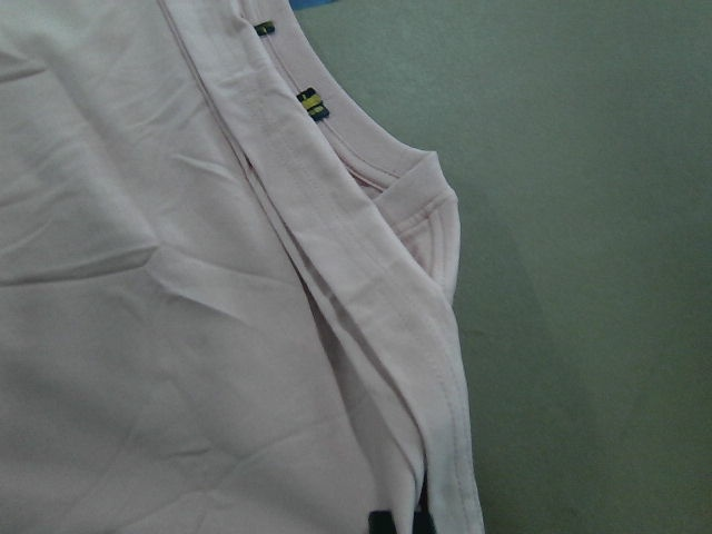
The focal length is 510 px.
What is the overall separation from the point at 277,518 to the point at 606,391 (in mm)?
129

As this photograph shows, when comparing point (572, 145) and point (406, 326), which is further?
point (572, 145)

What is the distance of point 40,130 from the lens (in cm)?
23.2

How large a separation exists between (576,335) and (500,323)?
3.0cm

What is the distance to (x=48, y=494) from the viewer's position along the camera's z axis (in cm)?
18.3

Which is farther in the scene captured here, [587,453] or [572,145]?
[572,145]

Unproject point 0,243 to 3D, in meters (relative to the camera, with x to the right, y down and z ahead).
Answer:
(-0.148, -0.009, 0.212)

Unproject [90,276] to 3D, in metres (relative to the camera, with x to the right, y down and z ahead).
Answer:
(-0.106, 0.004, 0.204)

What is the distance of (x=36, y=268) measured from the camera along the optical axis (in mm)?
208

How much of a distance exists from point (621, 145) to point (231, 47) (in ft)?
0.585

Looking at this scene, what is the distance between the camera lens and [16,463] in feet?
0.612

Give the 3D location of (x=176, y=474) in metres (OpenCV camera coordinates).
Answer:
(-0.064, 0.074, 0.181)

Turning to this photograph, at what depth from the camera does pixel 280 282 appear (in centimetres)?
19.3

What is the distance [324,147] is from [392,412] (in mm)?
103

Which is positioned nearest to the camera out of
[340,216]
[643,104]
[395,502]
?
[395,502]

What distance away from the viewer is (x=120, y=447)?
18.6cm

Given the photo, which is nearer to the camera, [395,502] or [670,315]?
[395,502]

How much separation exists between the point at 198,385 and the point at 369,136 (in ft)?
0.383

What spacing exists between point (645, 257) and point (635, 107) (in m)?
0.073

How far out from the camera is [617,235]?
0.706ft

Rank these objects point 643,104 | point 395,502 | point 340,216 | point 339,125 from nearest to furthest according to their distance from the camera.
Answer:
1. point 395,502
2. point 340,216
3. point 339,125
4. point 643,104

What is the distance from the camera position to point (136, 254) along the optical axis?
0.203 m

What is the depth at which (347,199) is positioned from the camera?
0.190m
